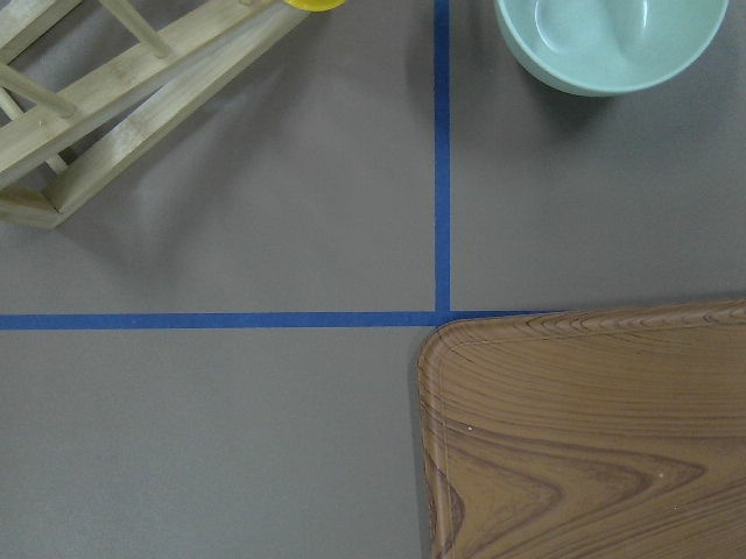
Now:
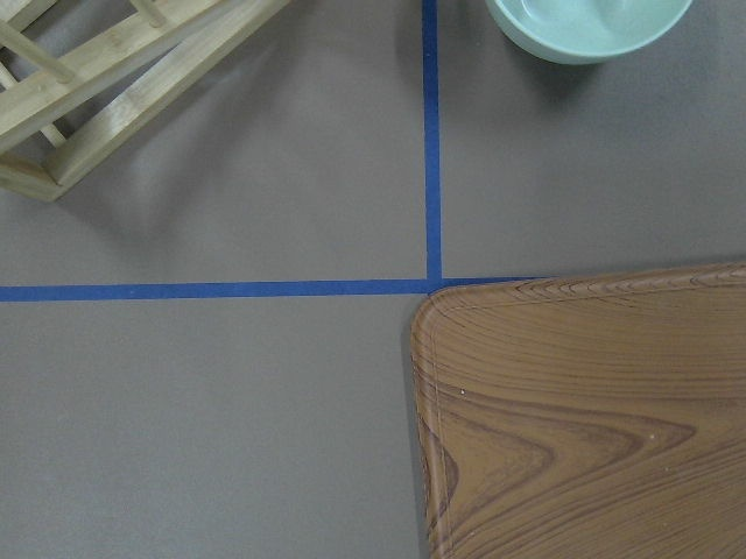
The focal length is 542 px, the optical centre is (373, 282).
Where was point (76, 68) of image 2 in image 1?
[77, 101]
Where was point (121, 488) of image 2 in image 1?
[123, 520]
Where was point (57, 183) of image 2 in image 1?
[58, 211]
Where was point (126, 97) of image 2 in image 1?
[129, 123]
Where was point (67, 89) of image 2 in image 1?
[68, 123]
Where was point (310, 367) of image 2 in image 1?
[315, 400]
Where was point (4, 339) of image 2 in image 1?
[4, 368]
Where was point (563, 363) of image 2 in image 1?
[573, 400]
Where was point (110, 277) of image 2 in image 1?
[112, 306]
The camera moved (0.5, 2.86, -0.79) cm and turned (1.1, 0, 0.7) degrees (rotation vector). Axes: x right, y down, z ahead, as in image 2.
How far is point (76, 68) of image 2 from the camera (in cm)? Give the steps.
Same point in image 1: (77, 101)
Lens distortion: small
Corrected for the turn = (77, 101) rotated by (-1.1, 0, -0.7) degrees = (77, 116)
Shift in y = 116 - 68 = 48 px
Pixels from centre = 116 - 282 = -166 px
Depth = (focal length × move down - pixels from centre × move ahead) / shift = (542 × 2.86 - (-166) × (-0.79)) / 48 = (1550.12 - 131.14) / 48 = 1418.98 / 48 = 29.6 cm
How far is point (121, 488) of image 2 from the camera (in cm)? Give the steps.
Same point in image 1: (123, 520)
Lens distortion: small
Corrected for the turn = (123, 520) rotated by (-1.1, 0, -0.7) degrees = (124, 536)
Shift in y = 536 - 488 = 48 px
Pixels from centre = 536 - 282 = 254 px
Depth = (focal length × move down - pixels from centre × move ahead) / shift = (542 × 2.86 - 254 × (-0.79)) / 48 = (1550.12 - (-200.66)) / 48 = 1750.78 / 48 = 36.5 cm
